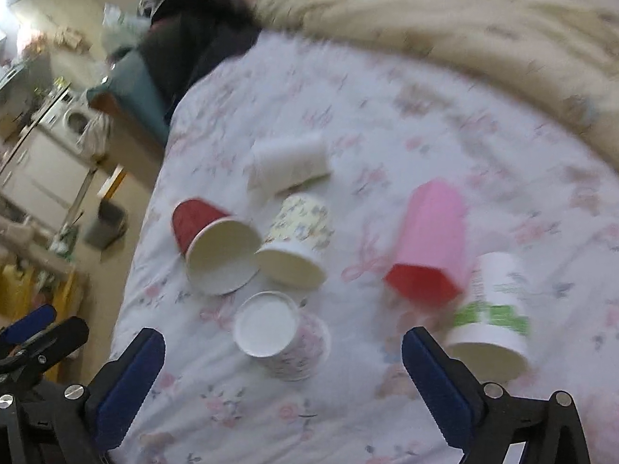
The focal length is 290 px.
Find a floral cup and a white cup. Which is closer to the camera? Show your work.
Floral cup: at (285, 335), depth ≈ 20.5 cm
White cup: at (288, 163), depth ≈ 32.2 cm
Compare the depths: 20.5 < 32.2
Answer: floral cup
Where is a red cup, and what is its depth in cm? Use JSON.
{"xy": [205, 241], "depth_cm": 27.7}
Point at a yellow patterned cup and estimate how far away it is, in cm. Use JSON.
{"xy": [297, 241], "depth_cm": 25.0}
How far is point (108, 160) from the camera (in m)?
0.974
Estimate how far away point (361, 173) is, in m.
0.331
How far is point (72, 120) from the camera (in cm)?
206.7
